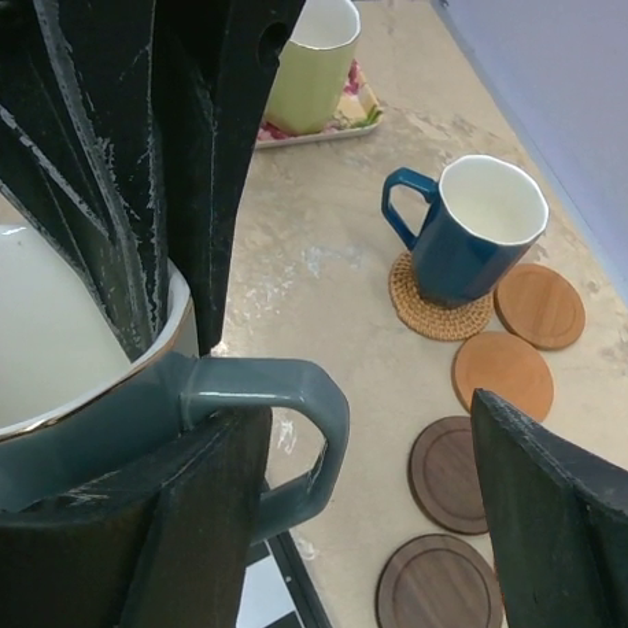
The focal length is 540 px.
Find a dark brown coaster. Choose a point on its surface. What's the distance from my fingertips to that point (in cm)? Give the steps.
Where the fingertips would meet: pixel (367, 402), depth ~ 14.9 cm
Dark brown coaster: pixel (442, 472), depth ~ 40.8 cm
Forward = object depth - fingertip depth = 40.8 - 14.9 = 25.9 cm
Right of the fingertips ~ 5.4 cm
Down from the fingertips ~ 8.4 cm
Straight-line distance = sqrt(forward**2 + right**2 + down**2) = sqrt(25.9**2 + 5.4**2 + 8.4**2) = 27.8 cm
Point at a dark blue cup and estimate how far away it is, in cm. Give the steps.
Pixel: (488, 209)
Edge pixels: (407, 248), (537, 187)
Size in the image = sqrt((537 - 407)**2 + (248 - 187)**2) = 144 px
True size ~ 11.1 cm
Distance from the camera = focal length * true size / size in the image = 540 * 11.1 / 144 = 41.6 cm
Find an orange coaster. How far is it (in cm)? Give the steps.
Pixel: (497, 362)
Edge pixels: (452, 365), (552, 382)
Size in the image = sqrt((552 - 452)**2 + (382 - 365)**2) = 101 px
True size ~ 9.1 cm
Distance from the camera = focal length * true size / size in the image = 540 * 9.1 / 101 = 48.7 cm
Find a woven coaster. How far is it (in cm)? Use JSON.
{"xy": [439, 322], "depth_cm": 46.7}
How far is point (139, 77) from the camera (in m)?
0.095
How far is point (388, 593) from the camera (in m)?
0.362
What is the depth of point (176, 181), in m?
0.121
